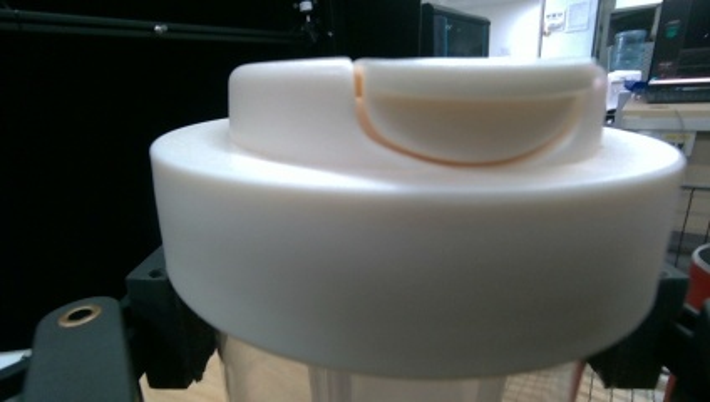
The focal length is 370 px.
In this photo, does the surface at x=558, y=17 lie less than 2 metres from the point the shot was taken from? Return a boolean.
false
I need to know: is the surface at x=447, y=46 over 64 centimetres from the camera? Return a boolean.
true
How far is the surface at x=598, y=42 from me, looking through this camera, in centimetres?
397 centimetres
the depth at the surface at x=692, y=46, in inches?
55 inches
